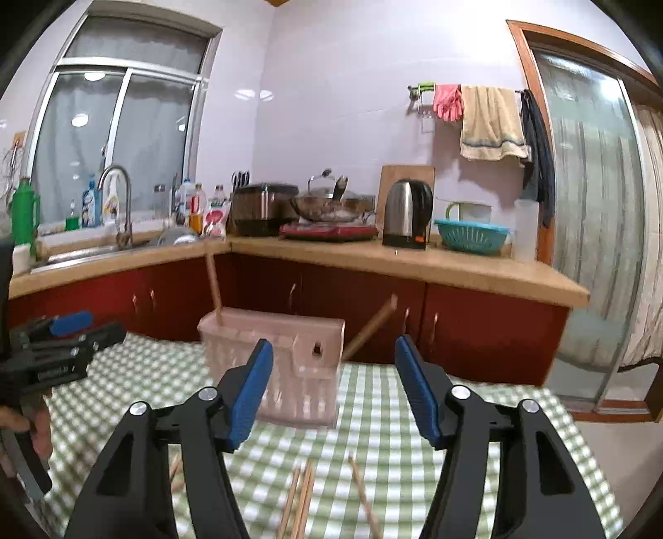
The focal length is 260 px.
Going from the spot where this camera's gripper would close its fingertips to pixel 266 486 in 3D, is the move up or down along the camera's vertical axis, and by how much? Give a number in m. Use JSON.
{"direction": "down", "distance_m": 0.198}

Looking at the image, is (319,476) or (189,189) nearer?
(319,476)

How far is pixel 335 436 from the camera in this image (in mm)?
301

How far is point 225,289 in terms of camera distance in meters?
0.94

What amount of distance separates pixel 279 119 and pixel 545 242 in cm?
163.2

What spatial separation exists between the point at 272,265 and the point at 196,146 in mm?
1051

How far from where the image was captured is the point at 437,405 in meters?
0.07

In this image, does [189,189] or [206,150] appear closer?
[189,189]

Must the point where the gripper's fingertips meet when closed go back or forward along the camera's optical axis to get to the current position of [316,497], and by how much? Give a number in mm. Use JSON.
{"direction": "forward", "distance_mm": 73}

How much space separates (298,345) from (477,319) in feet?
1.38

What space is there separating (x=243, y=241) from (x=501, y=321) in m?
0.88

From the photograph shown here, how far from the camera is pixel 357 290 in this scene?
66.8cm

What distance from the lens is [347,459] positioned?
261 millimetres

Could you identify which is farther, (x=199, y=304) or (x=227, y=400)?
(x=199, y=304)

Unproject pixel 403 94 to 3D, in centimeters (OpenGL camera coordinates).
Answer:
(34.3, 91.1, -97.7)

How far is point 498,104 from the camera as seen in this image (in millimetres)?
686

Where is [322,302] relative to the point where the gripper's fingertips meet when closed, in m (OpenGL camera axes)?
(-0.035, -0.028, -0.609)

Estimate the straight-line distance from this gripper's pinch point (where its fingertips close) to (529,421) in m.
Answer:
0.10

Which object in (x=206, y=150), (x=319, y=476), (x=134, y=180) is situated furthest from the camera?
(x=206, y=150)

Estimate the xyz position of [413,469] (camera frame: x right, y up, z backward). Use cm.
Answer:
(9.8, -23.4, -23.7)

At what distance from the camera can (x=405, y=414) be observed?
341 mm

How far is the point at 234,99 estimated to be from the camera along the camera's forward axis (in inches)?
51.47

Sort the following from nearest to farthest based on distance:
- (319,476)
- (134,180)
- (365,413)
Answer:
(319,476) → (365,413) → (134,180)

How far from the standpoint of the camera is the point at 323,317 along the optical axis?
29.40 inches

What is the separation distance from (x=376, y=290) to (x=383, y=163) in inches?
30.31

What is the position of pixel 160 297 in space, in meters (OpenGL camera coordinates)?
(-0.567, -0.057, -0.696)

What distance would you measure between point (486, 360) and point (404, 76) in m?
1.30
